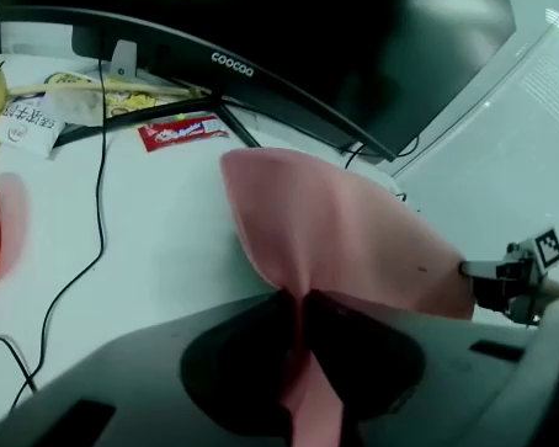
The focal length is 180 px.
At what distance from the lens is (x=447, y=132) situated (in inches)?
19.52

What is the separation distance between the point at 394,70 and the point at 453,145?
2.035ft

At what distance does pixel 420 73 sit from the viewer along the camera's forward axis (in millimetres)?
160

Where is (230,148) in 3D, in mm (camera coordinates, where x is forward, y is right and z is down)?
(242, -69, -103)

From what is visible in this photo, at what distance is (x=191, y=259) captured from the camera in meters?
0.157

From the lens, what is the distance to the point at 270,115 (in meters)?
0.343

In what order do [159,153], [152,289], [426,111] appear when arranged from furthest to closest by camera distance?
[426,111], [159,153], [152,289]

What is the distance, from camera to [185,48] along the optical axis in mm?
120

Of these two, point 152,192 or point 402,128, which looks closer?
point 152,192

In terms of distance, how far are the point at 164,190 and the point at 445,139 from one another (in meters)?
0.871

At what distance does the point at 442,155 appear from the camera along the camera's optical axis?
1.753 feet

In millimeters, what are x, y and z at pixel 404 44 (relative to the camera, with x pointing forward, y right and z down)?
(130, 143, -204)

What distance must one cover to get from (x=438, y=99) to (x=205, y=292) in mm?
402

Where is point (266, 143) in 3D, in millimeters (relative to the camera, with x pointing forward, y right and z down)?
(302, -23, -138)

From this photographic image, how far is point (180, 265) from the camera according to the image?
149 millimetres

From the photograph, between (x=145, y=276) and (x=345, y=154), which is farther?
(x=345, y=154)

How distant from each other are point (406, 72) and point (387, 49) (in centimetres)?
4.7

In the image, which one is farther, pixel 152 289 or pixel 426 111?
pixel 426 111

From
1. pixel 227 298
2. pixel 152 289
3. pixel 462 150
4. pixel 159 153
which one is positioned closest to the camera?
pixel 152 289

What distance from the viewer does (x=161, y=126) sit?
0.623 feet

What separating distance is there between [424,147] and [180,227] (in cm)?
82.3

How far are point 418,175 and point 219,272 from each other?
80.0 centimetres

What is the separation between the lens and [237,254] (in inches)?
7.20
